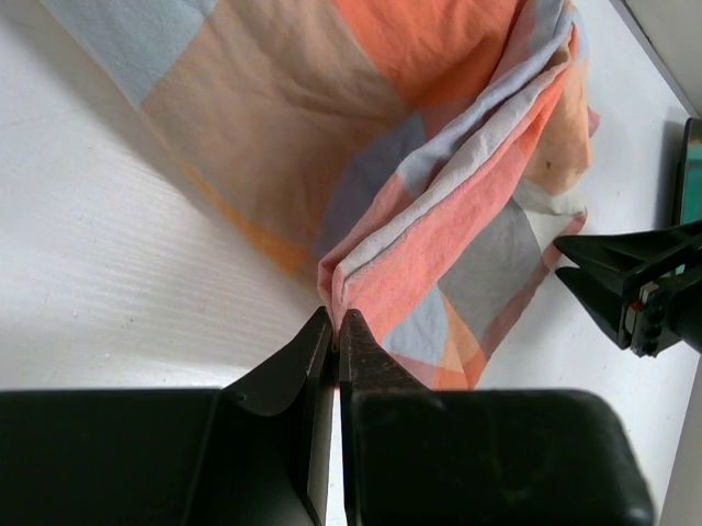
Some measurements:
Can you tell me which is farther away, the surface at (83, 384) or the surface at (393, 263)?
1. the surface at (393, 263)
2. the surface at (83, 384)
2
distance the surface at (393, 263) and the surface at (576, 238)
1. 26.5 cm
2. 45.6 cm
1
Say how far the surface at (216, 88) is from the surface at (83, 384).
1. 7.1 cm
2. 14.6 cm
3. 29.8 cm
2
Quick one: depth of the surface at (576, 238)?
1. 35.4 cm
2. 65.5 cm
1
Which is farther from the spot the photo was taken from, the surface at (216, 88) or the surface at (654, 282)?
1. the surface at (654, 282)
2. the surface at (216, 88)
1
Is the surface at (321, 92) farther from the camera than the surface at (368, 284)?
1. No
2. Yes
2
